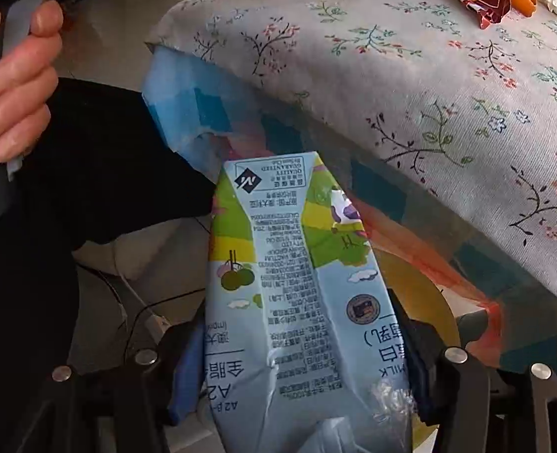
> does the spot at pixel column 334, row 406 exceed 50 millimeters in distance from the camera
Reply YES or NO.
YES
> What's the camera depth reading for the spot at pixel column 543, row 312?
104 millimeters
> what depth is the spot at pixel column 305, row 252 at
103 millimeters
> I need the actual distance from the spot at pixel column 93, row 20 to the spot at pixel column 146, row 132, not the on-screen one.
2941 millimeters
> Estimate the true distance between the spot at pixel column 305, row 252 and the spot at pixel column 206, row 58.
183 millimeters
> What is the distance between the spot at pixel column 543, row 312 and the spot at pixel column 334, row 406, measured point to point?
120 millimeters
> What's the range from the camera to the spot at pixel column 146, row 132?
314 millimeters
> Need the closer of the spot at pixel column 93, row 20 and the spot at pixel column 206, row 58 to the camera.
the spot at pixel column 206, row 58
